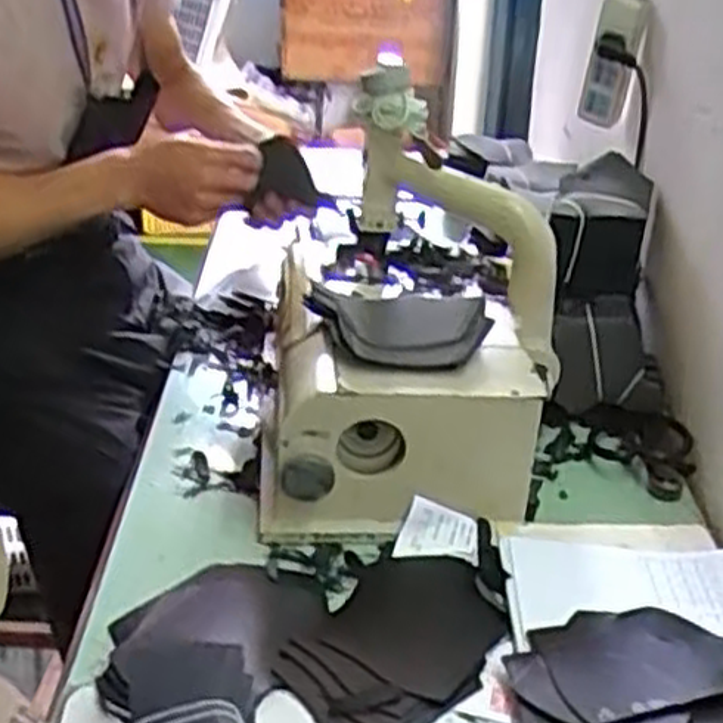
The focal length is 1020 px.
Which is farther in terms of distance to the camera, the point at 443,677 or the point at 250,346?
the point at 250,346

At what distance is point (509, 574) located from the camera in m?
0.818

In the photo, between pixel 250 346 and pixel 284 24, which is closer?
pixel 250 346

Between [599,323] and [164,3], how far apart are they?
23.37 inches

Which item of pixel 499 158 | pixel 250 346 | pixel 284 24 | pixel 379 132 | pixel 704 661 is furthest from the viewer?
pixel 284 24

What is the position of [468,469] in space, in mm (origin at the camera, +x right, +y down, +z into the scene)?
(90, 91, 861)

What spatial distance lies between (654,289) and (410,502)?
16.00 inches

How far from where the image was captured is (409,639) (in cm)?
77.9

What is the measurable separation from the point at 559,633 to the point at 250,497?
299 millimetres

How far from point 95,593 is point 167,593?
0.059 m

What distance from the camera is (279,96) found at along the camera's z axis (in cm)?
278.1

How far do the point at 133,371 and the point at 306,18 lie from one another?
169.1cm

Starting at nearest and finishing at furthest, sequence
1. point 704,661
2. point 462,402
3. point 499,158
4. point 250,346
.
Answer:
point 704,661 < point 462,402 < point 250,346 < point 499,158

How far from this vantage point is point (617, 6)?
41.30 inches

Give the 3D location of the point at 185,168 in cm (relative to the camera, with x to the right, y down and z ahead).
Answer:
(-16.0, -17.5, 93.2)

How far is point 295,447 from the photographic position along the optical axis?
83.4cm

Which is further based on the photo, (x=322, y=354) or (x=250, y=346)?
(x=250, y=346)

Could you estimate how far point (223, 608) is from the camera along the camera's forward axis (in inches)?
31.12

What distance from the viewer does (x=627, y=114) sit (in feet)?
3.802

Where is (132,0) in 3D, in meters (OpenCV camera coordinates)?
(-0.234, -0.368, 1.040)

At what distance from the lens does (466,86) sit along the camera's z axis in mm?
2542

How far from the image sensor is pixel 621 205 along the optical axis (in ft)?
3.422

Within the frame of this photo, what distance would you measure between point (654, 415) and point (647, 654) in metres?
0.342
